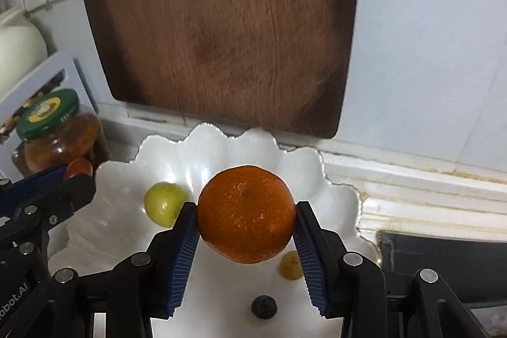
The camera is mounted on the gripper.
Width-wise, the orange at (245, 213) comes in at 4 cm.
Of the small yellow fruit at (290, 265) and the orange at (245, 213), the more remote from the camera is the small yellow fruit.
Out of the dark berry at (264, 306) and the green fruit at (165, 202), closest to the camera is the dark berry.
